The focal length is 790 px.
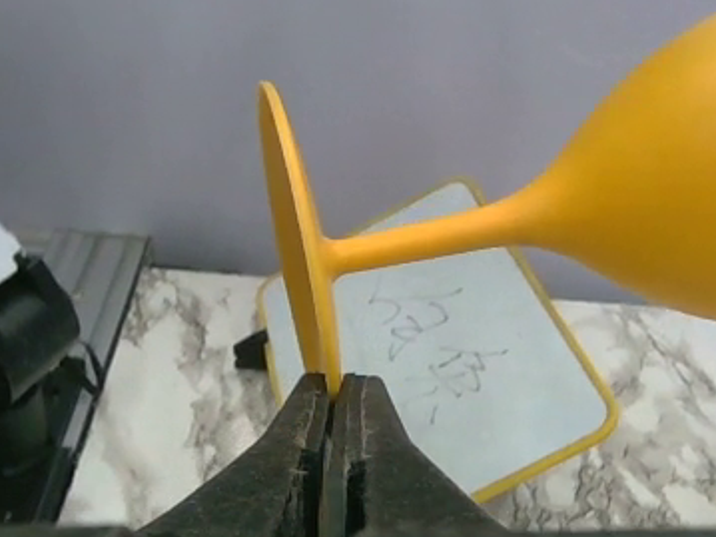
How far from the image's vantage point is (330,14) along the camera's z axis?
0.67 m

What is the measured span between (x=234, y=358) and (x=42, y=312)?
0.676 ft

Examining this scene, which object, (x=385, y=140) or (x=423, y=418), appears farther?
(x=385, y=140)

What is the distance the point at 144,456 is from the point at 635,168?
1.575 ft

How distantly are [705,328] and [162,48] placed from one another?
579 mm

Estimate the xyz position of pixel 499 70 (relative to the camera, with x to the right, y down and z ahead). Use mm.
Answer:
(126, -175, 700)

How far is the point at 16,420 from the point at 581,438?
35.2cm

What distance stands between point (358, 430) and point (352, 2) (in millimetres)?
608

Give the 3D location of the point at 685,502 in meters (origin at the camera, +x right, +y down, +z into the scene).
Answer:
(0.247, 0.176, 0.580)

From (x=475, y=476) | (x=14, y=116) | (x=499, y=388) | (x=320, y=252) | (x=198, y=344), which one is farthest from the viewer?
(x=14, y=116)

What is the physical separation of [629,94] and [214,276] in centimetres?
62.2

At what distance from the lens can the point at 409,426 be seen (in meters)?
0.51

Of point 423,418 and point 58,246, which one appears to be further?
point 58,246

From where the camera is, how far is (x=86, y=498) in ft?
1.73

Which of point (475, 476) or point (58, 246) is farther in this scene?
point (58, 246)

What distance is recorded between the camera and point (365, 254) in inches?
6.37

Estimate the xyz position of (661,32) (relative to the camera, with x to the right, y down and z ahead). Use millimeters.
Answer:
(267, -206, 687)

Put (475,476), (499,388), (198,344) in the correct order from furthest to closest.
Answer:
(198,344)
(499,388)
(475,476)

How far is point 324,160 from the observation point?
2.441 ft

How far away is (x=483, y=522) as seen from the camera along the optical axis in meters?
0.08

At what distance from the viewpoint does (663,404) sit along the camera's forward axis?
67.2cm

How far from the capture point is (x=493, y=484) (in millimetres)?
454

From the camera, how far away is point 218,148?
0.74 meters
